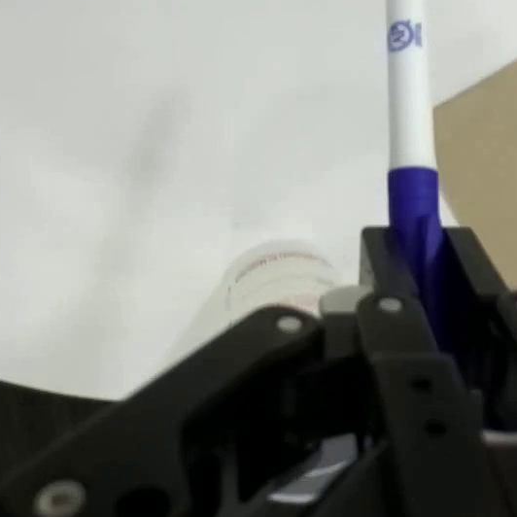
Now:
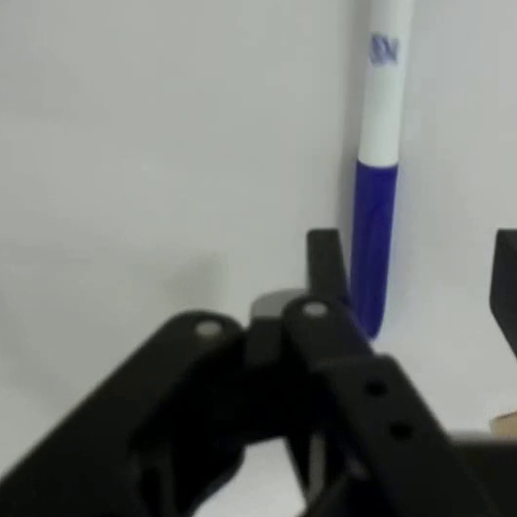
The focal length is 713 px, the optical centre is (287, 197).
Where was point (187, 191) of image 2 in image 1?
[166, 2]
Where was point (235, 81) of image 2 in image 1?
out of view
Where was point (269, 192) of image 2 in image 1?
out of view
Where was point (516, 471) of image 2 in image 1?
on the gripper
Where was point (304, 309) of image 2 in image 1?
on the gripper
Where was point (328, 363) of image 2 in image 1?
on the gripper
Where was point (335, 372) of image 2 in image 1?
on the gripper
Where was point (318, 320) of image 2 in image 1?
on the gripper
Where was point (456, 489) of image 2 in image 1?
on the gripper
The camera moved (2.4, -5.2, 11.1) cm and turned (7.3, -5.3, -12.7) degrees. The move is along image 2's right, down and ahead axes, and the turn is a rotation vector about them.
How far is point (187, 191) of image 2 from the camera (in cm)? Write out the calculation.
Same point in image 1: (166, 2)
Lens distortion: small
With the camera's turn undone = (166, 2) rotated by (-7.3, 5.3, 12.7) degrees = (269, 84)
Disparity in y = 84 - 191 = -107 px
Pixels from centre = 84 - 197 = -113 px
Depth = (focal length · move down - pixels from centre · move ahead) / disparity = (713 · (-5.2) - (-113) · 11.1) / (-107) = (-3707.6 - (-1254.3)) / (-107) = -2453.3 / (-107) = 22.9 cm
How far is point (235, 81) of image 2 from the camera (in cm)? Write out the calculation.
Same point in image 1: out of view, so can't triangulate
Estimated depth ≈ 21.1 cm
